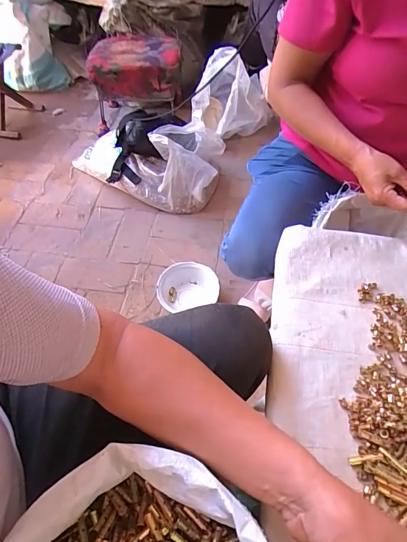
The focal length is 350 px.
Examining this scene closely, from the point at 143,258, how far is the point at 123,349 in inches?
30.17

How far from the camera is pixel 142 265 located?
1098 mm

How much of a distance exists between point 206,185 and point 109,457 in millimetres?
972

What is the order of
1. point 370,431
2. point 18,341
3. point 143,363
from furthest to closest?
point 370,431 → point 143,363 → point 18,341

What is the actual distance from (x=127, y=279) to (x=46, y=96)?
107.6 cm

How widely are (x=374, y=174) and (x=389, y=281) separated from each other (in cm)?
17.7

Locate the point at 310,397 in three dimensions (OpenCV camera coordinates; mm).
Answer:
(140, 167, 466)

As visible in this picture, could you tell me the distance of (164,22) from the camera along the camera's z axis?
4.018ft

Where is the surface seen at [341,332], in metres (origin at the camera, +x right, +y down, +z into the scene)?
(0.204, 0.090, 0.521)

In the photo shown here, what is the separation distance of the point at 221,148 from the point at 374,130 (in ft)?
1.878

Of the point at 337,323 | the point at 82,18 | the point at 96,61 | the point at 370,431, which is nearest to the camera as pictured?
the point at 370,431

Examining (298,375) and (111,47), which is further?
(111,47)

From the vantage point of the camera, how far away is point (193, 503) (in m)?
0.327

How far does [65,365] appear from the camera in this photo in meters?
0.307

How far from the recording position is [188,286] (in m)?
1.049

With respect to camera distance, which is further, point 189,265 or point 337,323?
point 189,265

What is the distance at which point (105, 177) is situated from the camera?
121.1 centimetres

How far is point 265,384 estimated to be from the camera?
474 mm

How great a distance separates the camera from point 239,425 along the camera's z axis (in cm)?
32.9

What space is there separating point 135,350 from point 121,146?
0.946 m

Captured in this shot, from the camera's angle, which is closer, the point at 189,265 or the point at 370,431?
the point at 370,431

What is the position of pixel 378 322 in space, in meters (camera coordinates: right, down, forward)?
(0.267, 0.078, 0.538)

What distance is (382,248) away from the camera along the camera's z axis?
61.4cm
